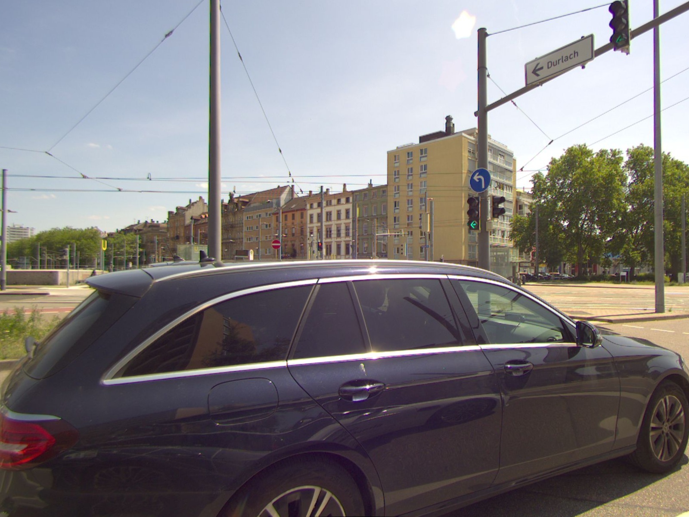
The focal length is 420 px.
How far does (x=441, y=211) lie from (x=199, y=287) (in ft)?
230

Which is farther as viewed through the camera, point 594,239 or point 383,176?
point 383,176

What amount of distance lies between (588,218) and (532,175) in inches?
425

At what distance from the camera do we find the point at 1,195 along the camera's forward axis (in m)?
26.8

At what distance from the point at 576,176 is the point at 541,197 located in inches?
449

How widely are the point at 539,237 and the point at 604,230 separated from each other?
15855 mm

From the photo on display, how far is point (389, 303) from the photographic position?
3.27m

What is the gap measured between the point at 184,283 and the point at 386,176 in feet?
256

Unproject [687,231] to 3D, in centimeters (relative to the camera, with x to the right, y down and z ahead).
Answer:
(5007, -374, 6003)

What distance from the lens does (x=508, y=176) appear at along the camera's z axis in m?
77.1

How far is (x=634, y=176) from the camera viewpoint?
206 ft

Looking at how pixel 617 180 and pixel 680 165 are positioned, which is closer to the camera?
pixel 617 180

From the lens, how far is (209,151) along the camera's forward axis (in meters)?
9.06

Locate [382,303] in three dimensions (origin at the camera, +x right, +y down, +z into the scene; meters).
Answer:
(0.29, 0.33, 3.25)

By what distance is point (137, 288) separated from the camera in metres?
1.72

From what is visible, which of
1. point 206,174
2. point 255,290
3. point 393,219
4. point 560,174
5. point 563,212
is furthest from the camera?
point 393,219

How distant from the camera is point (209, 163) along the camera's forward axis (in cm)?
901

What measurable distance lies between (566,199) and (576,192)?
48.8ft

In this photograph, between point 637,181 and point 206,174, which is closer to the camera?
point 206,174

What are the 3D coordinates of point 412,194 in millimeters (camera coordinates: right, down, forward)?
(11955, -10674, 73819)

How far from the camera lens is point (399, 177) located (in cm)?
7593

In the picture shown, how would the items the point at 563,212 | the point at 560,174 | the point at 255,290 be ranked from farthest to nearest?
the point at 560,174 → the point at 563,212 → the point at 255,290

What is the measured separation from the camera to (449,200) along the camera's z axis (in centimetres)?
6843
